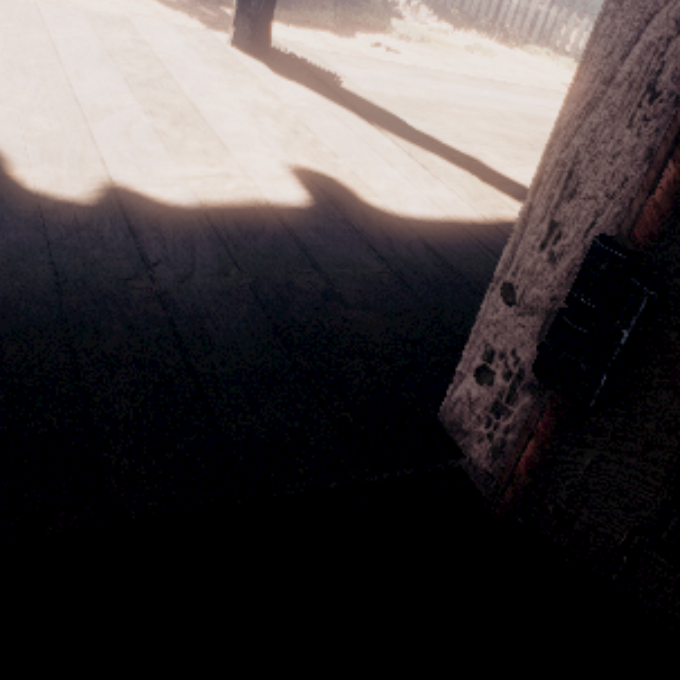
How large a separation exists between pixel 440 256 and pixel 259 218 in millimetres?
665

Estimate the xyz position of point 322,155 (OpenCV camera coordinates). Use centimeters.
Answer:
(-8, -84, 316)

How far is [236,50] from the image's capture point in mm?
4403

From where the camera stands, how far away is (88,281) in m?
1.89

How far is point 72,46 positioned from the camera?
3.62m

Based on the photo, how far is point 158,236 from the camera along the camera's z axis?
2.17 meters

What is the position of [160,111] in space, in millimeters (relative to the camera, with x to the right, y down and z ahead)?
(-783, -1023, 3098)

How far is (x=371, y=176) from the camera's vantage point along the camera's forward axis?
310cm

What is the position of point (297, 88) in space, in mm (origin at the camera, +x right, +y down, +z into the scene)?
(-241, -1460, 4007)

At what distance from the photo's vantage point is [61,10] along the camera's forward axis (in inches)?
164

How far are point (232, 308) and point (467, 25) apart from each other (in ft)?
53.2

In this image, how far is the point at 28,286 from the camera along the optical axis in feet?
5.91

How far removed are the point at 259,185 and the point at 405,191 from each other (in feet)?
2.29

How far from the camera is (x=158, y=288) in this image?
1.94 meters

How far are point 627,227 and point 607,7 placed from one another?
1.30 ft

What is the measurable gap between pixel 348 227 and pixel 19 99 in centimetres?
144

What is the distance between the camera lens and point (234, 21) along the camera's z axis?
438 centimetres

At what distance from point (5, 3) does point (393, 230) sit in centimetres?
291
